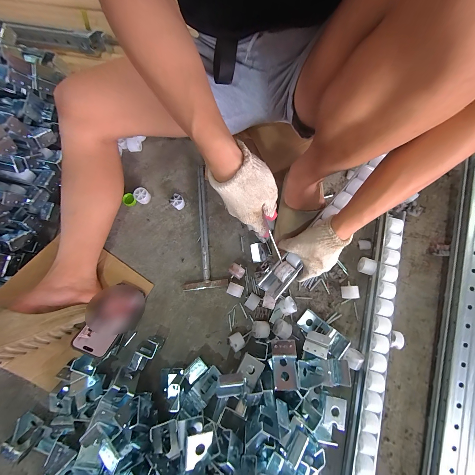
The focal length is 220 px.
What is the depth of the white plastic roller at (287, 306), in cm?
49.0
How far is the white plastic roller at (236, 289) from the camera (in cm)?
50.3
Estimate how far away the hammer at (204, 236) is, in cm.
53.6
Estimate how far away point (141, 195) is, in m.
0.547
